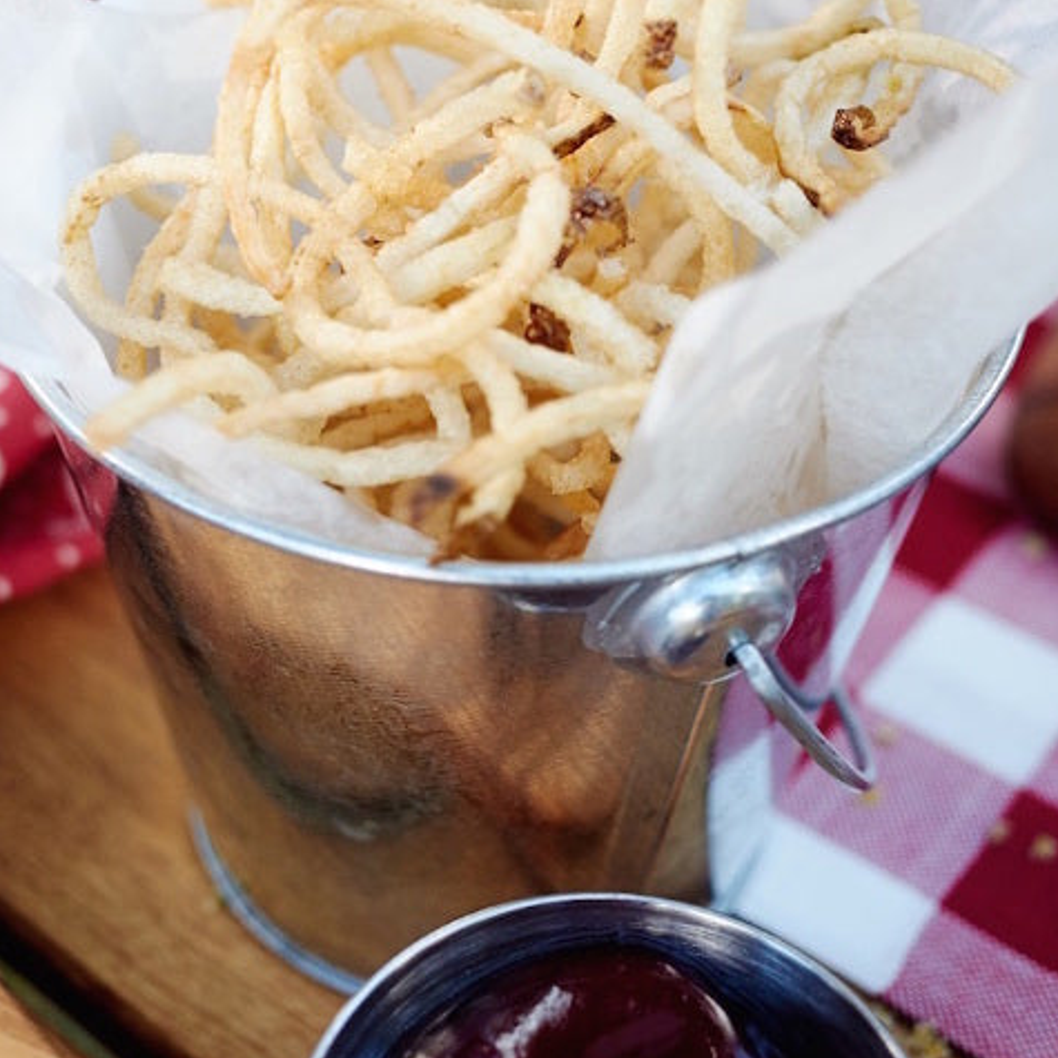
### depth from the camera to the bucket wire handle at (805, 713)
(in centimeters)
Around 27.2 centimeters

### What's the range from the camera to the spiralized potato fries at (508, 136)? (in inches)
Around 9.7 inches

